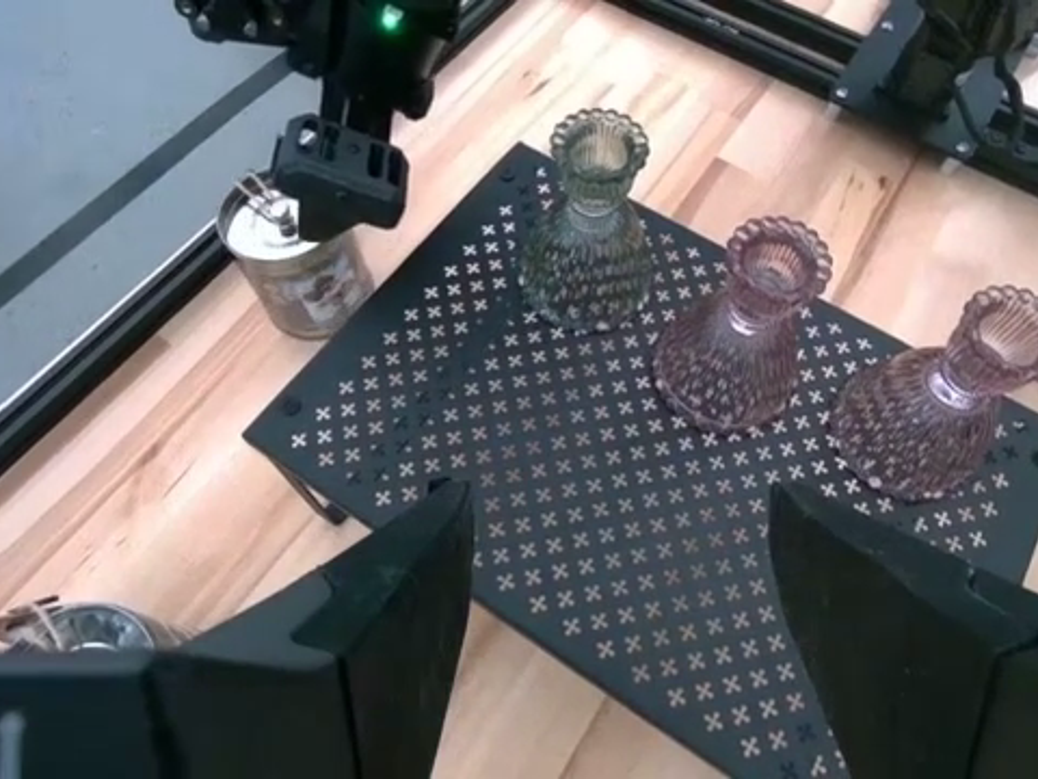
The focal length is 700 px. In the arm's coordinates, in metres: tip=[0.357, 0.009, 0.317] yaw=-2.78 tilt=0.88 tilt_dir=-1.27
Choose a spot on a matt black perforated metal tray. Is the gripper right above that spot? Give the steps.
Matt black perforated metal tray: pixel (455, 390)
Going straight down, the gripper lands at: (542, 721)
Offset right in the image ≈ -0.049 m
Offset up in the image ≈ 0.127 m
Image right, in the arm's axes = (cos(yaw), sin(yaw)) = (cos(-2.78), sin(-2.78)) = (-0.935, -0.354)
Image up, in the arm's axes = (-sin(yaw), cos(yaw)) = (0.354, -0.935)
Move = offset right × image right + offset up × image up = -0.049 × (-0.935, -0.354) + 0.127 × (0.354, -0.935) = (0.091, -0.101) m
Goal = tip + move = (0.357, 0.009) + (0.091, -0.101) = (0.448, -0.092) m
Length of the move = √(0.091² + (-0.101)²) = 0.136 m
Lined up (within 0.02 m)? 0.136 ≥ 0.02, so no
